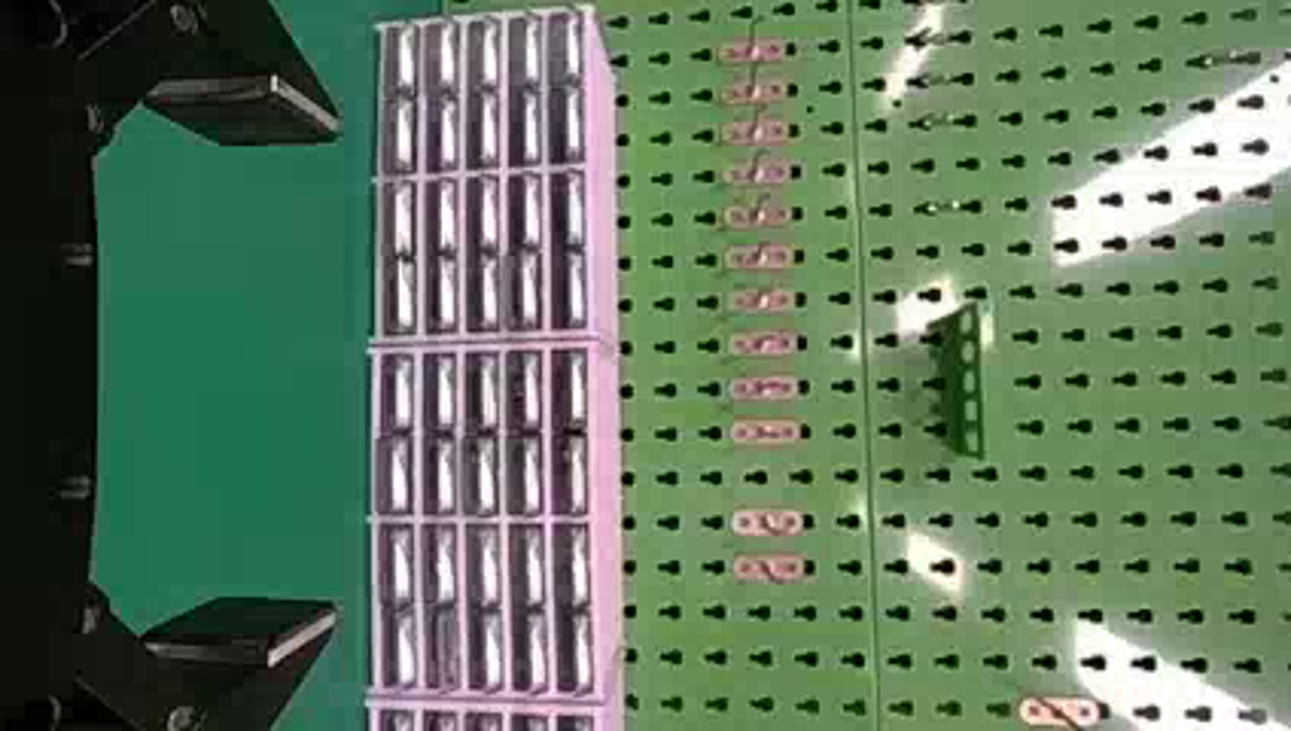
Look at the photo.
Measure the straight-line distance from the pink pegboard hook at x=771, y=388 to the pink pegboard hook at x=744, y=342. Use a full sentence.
Measured point to point, the pink pegboard hook at x=771, y=388 and the pink pegboard hook at x=744, y=342 are 6.0 centimeters apart.

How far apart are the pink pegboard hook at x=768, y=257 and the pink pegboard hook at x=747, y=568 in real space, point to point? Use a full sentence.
Taking depth into account, the pink pegboard hook at x=768, y=257 and the pink pegboard hook at x=747, y=568 are 35.2 centimeters apart.

